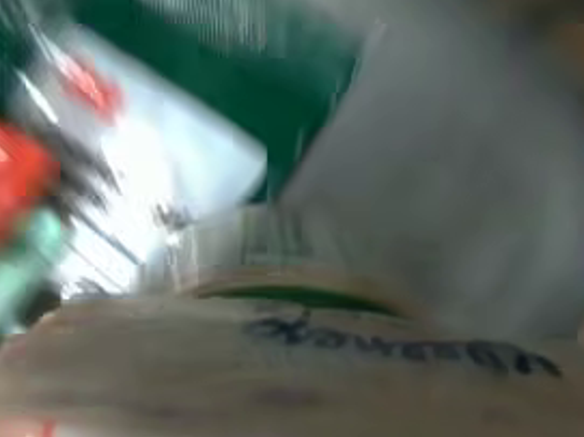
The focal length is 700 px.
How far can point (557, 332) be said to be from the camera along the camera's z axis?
192mm

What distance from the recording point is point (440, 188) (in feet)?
0.636

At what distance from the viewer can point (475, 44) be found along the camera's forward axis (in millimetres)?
183

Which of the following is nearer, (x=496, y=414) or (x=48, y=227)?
(x=496, y=414)

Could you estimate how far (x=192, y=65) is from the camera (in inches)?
6.90

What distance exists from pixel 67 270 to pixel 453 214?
104 millimetres

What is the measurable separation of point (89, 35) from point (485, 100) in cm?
10.4

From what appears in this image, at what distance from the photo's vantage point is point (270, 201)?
0.610ft

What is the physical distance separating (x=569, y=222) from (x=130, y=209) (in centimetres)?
11.9

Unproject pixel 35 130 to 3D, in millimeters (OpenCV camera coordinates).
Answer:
(-62, -22, 170)

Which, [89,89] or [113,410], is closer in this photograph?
[113,410]

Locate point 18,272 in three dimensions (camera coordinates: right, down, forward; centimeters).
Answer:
(-6.6, 1.3, 16.9)

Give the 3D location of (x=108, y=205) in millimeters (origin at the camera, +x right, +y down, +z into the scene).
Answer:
(-46, -3, 175)

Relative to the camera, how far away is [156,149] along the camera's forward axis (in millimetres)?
174

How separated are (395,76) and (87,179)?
84mm

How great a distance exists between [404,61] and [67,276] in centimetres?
10.4

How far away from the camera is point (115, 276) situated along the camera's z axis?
0.179m

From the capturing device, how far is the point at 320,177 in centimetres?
19.0

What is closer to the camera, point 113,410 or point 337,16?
point 113,410

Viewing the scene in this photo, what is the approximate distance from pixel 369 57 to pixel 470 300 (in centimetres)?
7.5

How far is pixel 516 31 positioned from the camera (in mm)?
175
